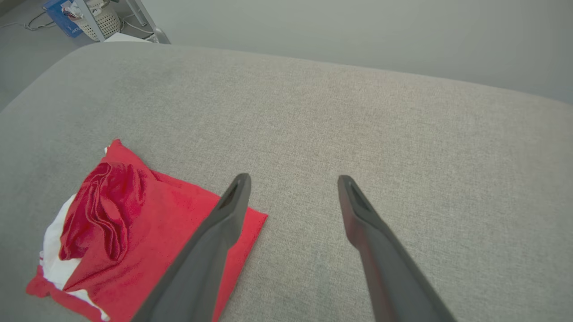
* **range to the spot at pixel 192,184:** 26.4 centimeters
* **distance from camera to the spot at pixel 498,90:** 31.6 centimeters
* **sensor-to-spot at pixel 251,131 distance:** 29.5 centimeters
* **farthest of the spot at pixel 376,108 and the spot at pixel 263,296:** The spot at pixel 376,108
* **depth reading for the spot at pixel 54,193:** 28.9 centimeters
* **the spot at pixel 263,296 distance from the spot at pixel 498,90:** 42.3 centimeters
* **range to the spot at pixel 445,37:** 42.4 centimeters
